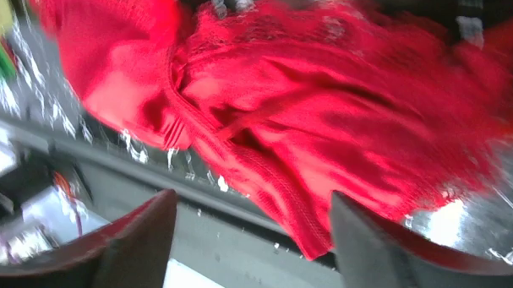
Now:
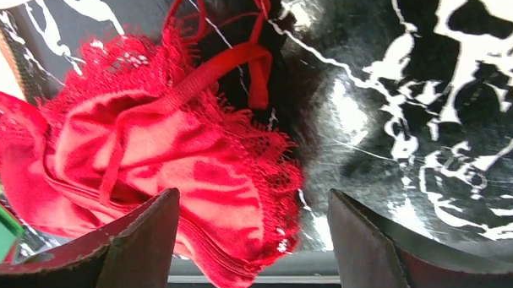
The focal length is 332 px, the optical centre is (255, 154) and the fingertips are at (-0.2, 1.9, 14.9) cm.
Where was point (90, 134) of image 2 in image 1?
[268, 81]
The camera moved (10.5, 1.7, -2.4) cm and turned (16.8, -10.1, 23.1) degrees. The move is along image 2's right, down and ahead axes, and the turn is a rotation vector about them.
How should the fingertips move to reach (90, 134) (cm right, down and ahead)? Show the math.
In image 1: (268, 81)
Lens distortion: small
Without the rotation = (268, 81) rotated by (-16.8, 10.1, -23.1) degrees = (315, 166)
Shift in x = 315 - 90 = 225 px
Pixels from centre = 315 - 255 = 60 px
Depth = (focal length * move right - pixels from centre * move ahead) / shift = (332 * 10.5 - 60 * (-2.4)) / 225 = (3486 - (-144)) / 225 = 3630 / 225 = 16.1 cm
Right of the camera = (x - centre x) * depth / focal length = (90 - 255) * 16.1 / 332 = -8.0 cm
Down from the camera = (y - centre y) * depth / focal length = (134 - 154) * 16.1 / 332 = -1.0 cm
Offset = (right, down, depth) - fingertips = (-8.0, -1.0, 16.1) - (-0.2, 1.9, 14.9) = (-7.8, -2.9, 1.2) cm
If I closed now, would that point be between the fingertips? no
